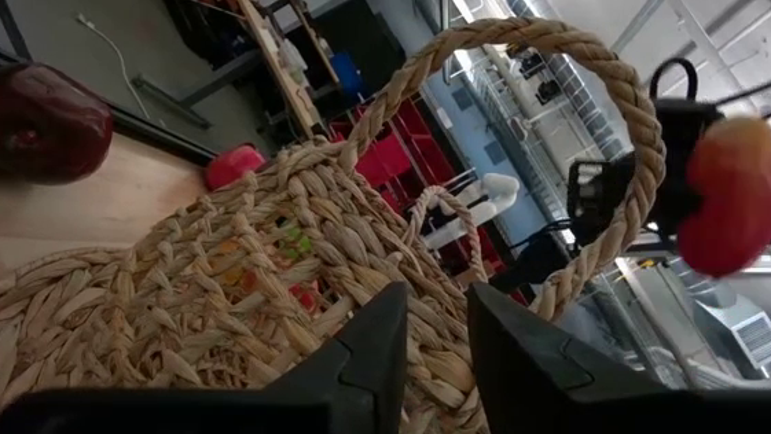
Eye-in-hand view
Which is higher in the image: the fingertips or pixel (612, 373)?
the fingertips
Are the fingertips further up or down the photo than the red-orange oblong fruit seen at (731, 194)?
down
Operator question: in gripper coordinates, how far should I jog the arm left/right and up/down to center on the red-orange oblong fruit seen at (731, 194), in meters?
0.223 meters right and 0.030 meters down
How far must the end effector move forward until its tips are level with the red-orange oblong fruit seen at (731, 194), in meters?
0.206 meters
